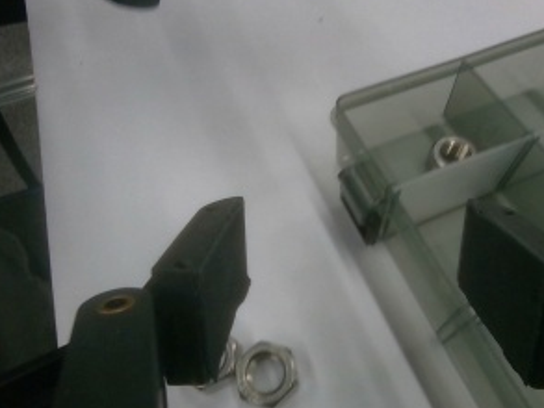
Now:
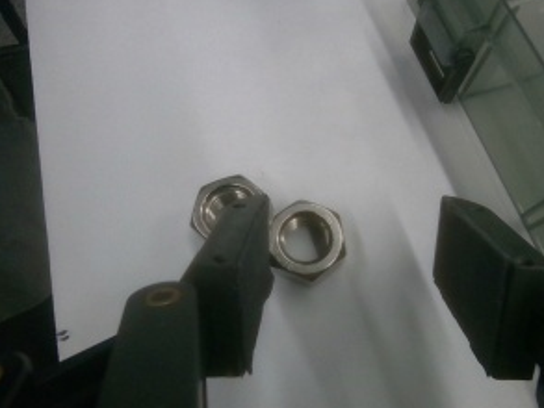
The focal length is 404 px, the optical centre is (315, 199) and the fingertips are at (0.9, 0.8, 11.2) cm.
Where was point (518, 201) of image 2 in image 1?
[432, 320]
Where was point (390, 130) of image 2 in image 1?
[331, 270]
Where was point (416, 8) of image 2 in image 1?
[338, 181]
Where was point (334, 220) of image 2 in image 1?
[287, 354]
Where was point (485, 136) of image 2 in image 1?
[401, 270]
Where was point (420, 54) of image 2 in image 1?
[347, 208]
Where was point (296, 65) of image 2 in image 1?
[255, 224]
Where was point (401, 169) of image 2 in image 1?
[341, 302]
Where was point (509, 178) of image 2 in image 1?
[422, 304]
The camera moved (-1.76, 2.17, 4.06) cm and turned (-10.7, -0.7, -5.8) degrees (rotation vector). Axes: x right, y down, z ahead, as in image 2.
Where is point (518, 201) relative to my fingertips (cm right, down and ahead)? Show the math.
Same point in image 1: (432, 320)
Lens distortion: small
Without the rotation = (432, 320) rotated by (10.7, 0.7, 5.8) degrees = (424, 253)
Parallax in x = 424 - 518 = -94 px
Pixels from centre = 424 - 315 = 109 px
Depth = (focal length · move right - pixels from centre · move ahead) / parallax = (404 · (-1.76) - 109 · 4.06) / (-94) = (-711.04 - 442.54) / (-94) = -1153.58 / (-94) = 12.3 cm
Right of the camera = (x - centre x) · depth / focal length = (518 - 315) · 12.3 / 404 = 6.2 cm
Down from the camera = (y - centre y) · depth / focal length = (201 - 199) · 12.3 / 404 = 0.1 cm
From the fingertips = (right, down, depth) - fingertips = (6.2, 0.1, 12.3) - (0.9, 0.8, 11.2) = (5.3, -0.7, 1.1) cm
Between the fingers? no
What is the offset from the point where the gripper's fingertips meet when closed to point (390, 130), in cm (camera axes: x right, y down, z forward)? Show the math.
Same point in image 1: (331, 270)
Lens distortion: small
Without the rotation = (331, 270) rotated by (10.7, 0.7, 5.8) degrees = (332, 195)
Parallax in y = 195 - 130 = 65 px
Pixels from centre = 195 - 199 = -4 px
Depth = (focal length · move down - pixels from centre · move ahead) / parallax = (404 · 2.17 - (-4) · 4.06) / 65 = (876.68 - (-16.24)) / 65 = 892.92 / 65 = 13.7 cm
Right of the camera = (x - centre x) · depth / focal length = (390 - 315) · 13.7 / 404 = 2.5 cm
Down from the camera = (y - centre y) · depth / focal length = (130 - 199) · 13.7 / 404 = -2.3 cm
From the fingertips = (right, down, depth) - fingertips = (2.5, -2.3, 13.7) - (0.9, 0.8, 11.2) = (1.6, -3.1, 2.5) cm
Between the fingers? no
